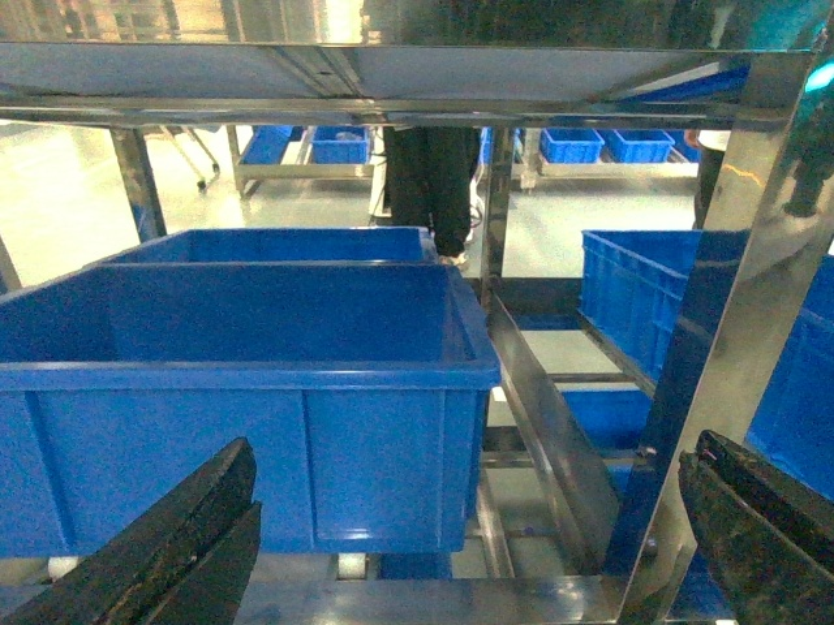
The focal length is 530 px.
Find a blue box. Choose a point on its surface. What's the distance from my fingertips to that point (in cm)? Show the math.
Where the fingertips would meet: at (476, 445), depth ≈ 10.0 cm
Blue box: at (244, 244), depth ≈ 99.9 cm
Ahead = object depth − fingertip depth = 99.9 − 10.0 = 89.9 cm
Right of the fingertips ≈ -36.2 cm
Down from the fingertips ≈ -17.9 cm
Straight-line distance = √(ahead² + right² + down²) = √(89.9² + (-36.2)² + (-17.9)²) = 98.6 cm
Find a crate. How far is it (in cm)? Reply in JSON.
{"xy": [352, 409], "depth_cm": 37.2}
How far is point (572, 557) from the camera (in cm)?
46.7
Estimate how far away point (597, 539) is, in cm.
43.4
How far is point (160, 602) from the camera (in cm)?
7.4
